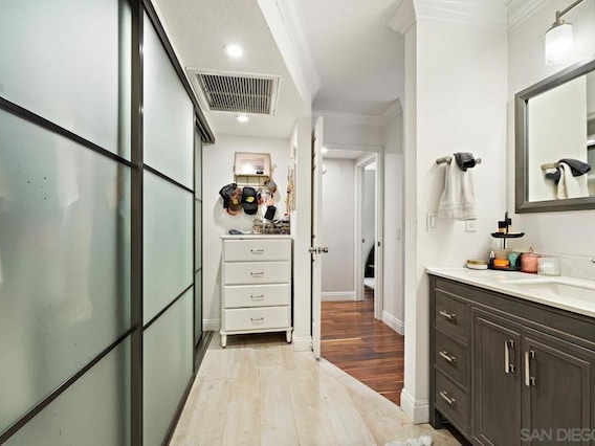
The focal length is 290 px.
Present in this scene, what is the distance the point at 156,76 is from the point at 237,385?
80.6 inches

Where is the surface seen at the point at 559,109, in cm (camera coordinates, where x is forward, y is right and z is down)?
(153, 143, -62)

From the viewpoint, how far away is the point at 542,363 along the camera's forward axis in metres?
1.03

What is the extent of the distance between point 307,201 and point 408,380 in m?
1.67

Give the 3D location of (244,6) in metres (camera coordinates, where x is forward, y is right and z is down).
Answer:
(1.39, -0.24, -1.01)

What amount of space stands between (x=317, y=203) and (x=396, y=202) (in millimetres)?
1160

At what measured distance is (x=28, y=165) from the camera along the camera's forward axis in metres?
0.69

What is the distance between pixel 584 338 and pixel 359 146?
2.92 meters

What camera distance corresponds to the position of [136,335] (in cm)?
121

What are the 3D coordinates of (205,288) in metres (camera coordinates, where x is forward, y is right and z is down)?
(3.32, -1.01, 0.72)

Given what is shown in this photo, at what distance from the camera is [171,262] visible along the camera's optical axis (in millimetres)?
1732

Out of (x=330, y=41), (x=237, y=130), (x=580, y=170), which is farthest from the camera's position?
(x=237, y=130)

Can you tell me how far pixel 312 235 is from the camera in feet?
9.09

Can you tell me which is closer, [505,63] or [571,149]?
[571,149]

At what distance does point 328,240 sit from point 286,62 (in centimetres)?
315

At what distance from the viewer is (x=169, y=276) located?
169 centimetres

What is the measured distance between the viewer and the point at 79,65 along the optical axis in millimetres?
868

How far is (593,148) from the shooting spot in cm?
137

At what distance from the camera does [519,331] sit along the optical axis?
1127mm

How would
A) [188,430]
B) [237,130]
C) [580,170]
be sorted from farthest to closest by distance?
1. [237,130]
2. [188,430]
3. [580,170]

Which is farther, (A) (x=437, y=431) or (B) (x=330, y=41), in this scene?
(B) (x=330, y=41)

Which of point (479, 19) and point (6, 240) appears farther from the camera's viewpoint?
point (479, 19)

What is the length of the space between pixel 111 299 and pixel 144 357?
40 cm
